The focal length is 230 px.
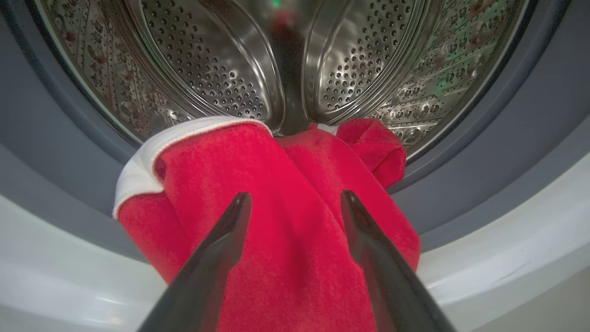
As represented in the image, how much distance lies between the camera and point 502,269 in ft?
0.492

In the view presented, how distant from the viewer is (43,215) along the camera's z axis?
0.363 feet

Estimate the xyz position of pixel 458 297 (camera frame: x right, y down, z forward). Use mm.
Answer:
(129, 107, 171)

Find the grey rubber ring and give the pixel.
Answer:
(507,152)

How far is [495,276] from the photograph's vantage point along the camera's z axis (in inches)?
6.08

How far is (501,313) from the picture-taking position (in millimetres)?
166

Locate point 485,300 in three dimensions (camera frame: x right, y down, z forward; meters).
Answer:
(0.150, 0.109, 0.168)

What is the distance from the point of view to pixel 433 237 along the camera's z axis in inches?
6.03

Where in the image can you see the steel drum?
(221, 69)

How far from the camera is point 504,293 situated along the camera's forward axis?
162 mm

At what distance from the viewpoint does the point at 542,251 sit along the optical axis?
0.443 feet

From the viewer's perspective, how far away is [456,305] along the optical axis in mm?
176
